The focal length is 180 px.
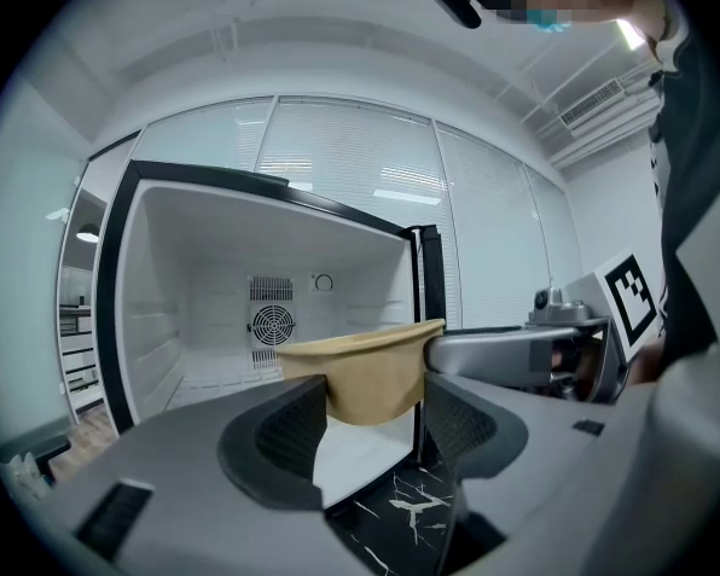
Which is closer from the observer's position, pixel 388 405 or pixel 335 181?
pixel 388 405

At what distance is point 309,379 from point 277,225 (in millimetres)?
202

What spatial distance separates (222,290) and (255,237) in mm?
144

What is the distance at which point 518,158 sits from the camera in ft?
3.80

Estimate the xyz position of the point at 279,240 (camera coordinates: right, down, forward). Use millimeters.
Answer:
(-126, -73, 268)

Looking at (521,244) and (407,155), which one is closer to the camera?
(407,155)

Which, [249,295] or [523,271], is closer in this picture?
[249,295]

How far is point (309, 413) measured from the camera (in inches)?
2.86

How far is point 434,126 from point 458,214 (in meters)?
0.74

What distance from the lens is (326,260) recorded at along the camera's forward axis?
1.296 feet

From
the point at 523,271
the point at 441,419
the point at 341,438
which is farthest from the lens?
the point at 523,271

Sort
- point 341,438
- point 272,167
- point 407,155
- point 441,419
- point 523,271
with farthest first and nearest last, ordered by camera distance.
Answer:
1. point 523,271
2. point 407,155
3. point 272,167
4. point 341,438
5. point 441,419

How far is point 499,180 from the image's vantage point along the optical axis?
1.07 metres

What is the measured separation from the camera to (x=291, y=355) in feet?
0.34

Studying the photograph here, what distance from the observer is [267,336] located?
13.26 inches

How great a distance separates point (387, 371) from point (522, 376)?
81 mm

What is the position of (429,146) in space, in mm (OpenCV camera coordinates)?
(443, -933, 961)

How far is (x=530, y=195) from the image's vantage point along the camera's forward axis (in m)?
1.15

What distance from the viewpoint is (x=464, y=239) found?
932 mm

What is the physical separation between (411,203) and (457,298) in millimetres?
568

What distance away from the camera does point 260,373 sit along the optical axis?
0.33 metres

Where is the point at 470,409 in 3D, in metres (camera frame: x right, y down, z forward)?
(0.040, 0.045, 0.052)

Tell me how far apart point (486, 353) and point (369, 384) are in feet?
0.23
